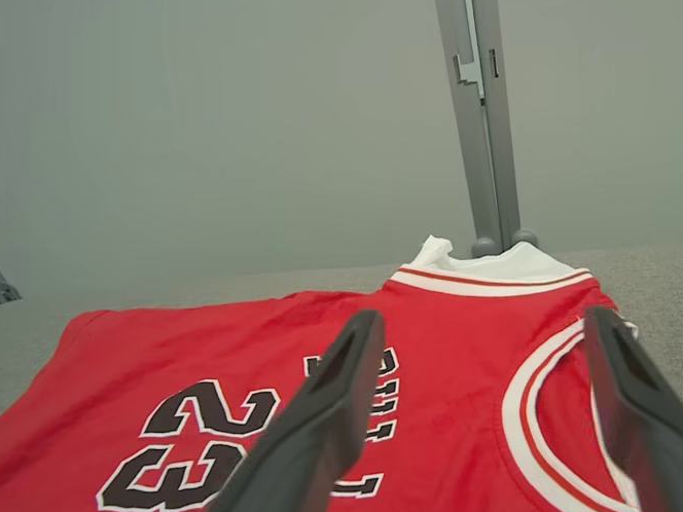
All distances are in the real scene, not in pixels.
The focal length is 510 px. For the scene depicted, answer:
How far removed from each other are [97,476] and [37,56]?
74.4 centimetres

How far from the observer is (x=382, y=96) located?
69.3 centimetres

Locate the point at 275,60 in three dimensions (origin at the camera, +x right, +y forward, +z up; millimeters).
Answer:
(-84, 722, 260)

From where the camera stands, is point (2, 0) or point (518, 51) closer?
point (518, 51)

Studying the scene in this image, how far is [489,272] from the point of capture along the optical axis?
395 mm

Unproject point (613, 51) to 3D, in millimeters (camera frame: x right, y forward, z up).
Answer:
(327, 571, 253)

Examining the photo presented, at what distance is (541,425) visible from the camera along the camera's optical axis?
0.222m

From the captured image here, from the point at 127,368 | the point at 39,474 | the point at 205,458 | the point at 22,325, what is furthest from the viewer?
the point at 22,325

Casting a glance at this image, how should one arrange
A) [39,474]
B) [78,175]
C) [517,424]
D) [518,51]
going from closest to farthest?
[517,424] → [39,474] → [518,51] → [78,175]

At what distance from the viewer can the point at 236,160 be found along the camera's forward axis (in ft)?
2.677

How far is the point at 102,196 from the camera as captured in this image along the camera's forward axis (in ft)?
3.063

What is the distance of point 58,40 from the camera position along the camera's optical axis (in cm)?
82.2

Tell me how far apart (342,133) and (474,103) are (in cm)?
19.1

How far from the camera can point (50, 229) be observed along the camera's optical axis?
3.306ft

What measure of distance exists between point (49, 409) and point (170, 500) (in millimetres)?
136

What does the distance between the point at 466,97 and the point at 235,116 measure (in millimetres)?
333

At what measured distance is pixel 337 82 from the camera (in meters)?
0.705

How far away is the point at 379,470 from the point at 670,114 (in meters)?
0.592

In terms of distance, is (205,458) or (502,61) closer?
(205,458)

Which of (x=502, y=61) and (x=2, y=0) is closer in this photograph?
(x=502, y=61)

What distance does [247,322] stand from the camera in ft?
1.311

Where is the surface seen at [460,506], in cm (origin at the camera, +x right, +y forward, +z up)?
(4.8, 20.1, -10.5)
